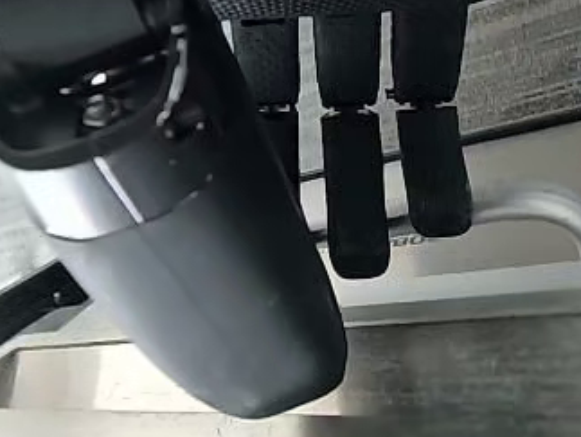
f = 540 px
(1) Do you think the spot at x=105, y=195 or the spot at x=479, y=49 is closer to the camera?
Solution: The spot at x=105, y=195.
(2) depth from camera for the spot at x=155, y=290
Use cm.
Solution: 7.0 cm.
(3) Does the camera see the spot at x=432, y=425 from a shorter distance than the spot at x=187, y=313? True or false?
Solution: False.
(4) Tell me the distance from the camera to the spot at x=437, y=26. Use cm.
Solution: 12.6 cm.
(5) If I'm looking through this camera, how far away is the spot at x=157, y=4 in cm?
Solution: 5.9 cm.
